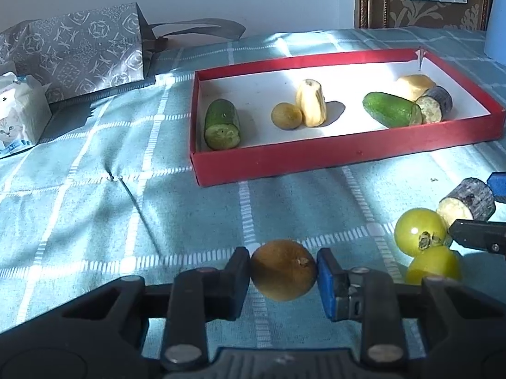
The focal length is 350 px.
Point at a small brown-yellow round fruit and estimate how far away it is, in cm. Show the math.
Location: (284, 268)
Endpoints: (283, 239), (283, 301)
Span in pixels = 301 − 239 = 62 px
Physical span ≈ 2.7 cm
Distance from the camera = focal length × physical span ÷ span in pixels = 350 × 2.7 ÷ 62 = 15.2 cm
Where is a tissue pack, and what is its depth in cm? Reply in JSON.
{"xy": [3, 124], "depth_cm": 31.4}
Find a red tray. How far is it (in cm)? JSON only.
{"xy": [350, 137], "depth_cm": 27.6}
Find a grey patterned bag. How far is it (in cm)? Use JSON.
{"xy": [78, 54], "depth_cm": 42.2}
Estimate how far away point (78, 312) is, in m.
0.070
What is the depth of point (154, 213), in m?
0.259
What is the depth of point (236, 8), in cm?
70.8
